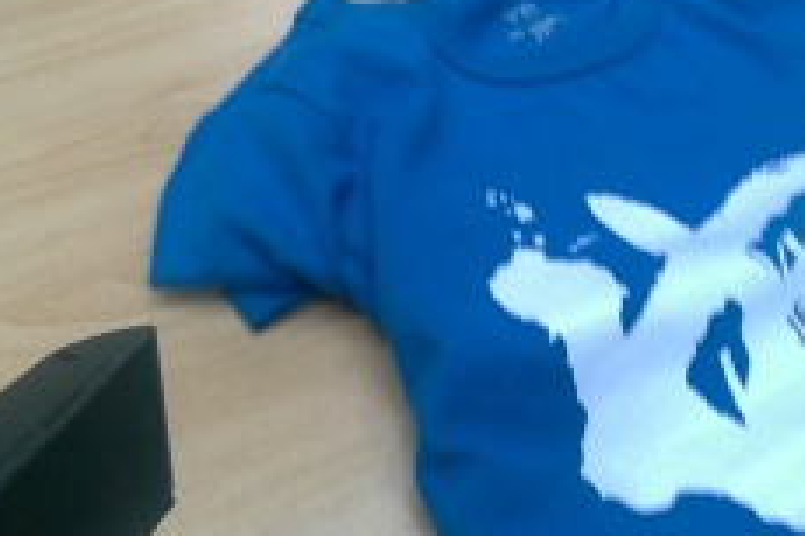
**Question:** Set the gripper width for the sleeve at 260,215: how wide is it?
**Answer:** Around 5.5 centimeters across.

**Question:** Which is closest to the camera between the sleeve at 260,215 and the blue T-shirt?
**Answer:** The sleeve sits closer.

